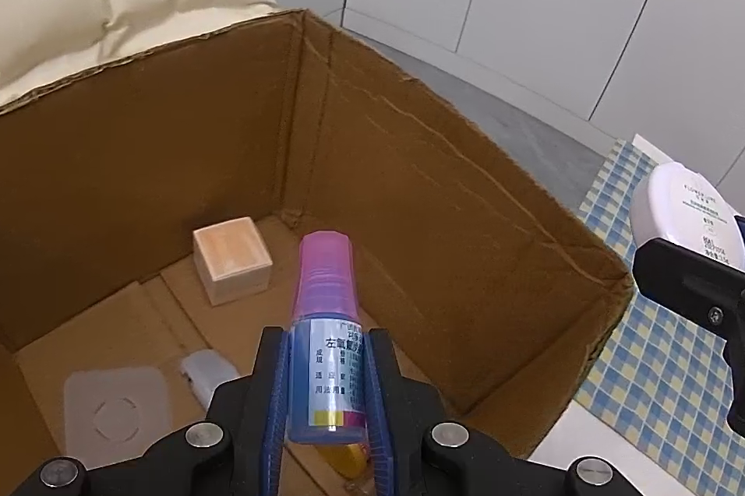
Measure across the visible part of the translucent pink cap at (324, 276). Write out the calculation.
Physical size ≈ 1.5 cm
Edges: (299, 276), (353, 276)
Apparent size = 353 − 299 = 54 px
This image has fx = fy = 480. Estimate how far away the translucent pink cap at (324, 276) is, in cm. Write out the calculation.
Distance from the camera = focal length × physical size / apparent size = 480 × 1.5 / 54 = 13.3 cm
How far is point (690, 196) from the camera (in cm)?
13.0
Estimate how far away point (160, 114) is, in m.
0.291
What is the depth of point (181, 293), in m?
0.394
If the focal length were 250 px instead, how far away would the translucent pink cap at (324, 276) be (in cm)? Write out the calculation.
Distance from the camera = focal length × physical size / apparent size = 250 × 1.5 / 54 = 6.9 cm
